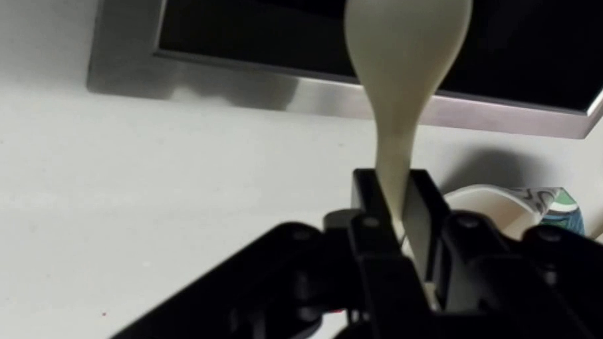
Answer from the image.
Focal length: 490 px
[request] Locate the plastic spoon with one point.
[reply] (402, 57)
